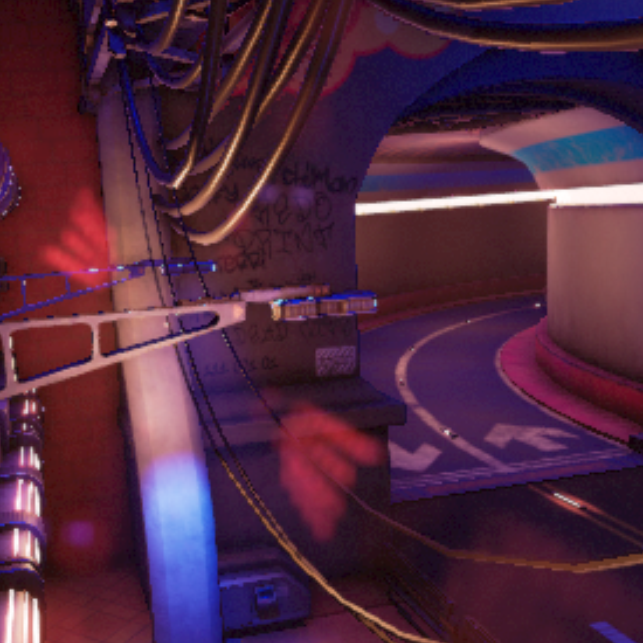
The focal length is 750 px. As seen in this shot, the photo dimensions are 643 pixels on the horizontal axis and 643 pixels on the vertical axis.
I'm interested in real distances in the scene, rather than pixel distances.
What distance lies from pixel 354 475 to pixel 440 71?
29.6 ft

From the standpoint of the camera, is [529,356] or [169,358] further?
[529,356]

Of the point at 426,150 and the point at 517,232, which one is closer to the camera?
the point at 426,150

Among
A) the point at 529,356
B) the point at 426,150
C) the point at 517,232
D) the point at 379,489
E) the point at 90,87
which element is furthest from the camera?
the point at 517,232

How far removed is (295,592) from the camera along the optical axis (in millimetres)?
14813

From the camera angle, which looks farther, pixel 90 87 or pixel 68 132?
pixel 68 132

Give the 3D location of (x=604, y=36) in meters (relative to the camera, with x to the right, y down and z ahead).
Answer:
(1.20, -1.26, 3.63)

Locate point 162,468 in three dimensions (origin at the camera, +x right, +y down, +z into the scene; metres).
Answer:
(-2.71, 2.47, 12.14)

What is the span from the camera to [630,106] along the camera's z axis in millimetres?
24431

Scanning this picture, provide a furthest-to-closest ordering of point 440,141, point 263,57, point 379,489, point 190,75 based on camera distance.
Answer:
1. point 440,141
2. point 379,489
3. point 190,75
4. point 263,57

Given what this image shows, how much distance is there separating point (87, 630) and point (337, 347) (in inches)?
317

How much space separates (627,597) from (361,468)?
235 inches

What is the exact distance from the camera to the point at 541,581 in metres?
17.6

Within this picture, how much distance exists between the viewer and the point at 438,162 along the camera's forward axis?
2265 inches

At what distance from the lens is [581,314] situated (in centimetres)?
3367

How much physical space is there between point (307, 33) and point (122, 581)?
45.6ft

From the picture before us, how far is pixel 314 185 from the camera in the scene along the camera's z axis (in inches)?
641

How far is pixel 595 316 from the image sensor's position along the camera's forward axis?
106 feet

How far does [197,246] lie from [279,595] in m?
7.22

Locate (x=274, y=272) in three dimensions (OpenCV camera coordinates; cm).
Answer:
(-113, -104, 1618)

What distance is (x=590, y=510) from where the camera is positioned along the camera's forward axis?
2148cm

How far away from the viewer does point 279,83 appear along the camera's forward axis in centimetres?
777

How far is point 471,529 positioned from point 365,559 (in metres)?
4.02
